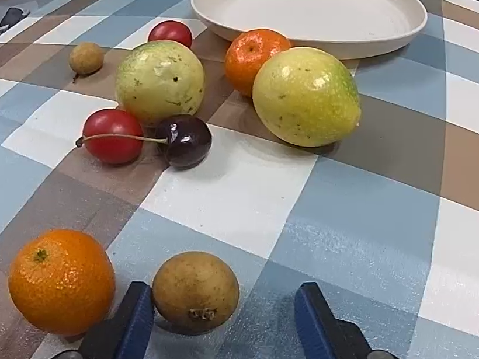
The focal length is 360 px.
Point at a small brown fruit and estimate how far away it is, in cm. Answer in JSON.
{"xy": [196, 292], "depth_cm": 11.1}
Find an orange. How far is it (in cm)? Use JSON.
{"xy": [61, 282], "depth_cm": 10.9}
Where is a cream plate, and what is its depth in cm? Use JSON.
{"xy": [309, 5], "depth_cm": 28.6}
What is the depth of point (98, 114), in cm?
16.9
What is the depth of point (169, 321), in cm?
11.7
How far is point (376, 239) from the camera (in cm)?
14.2
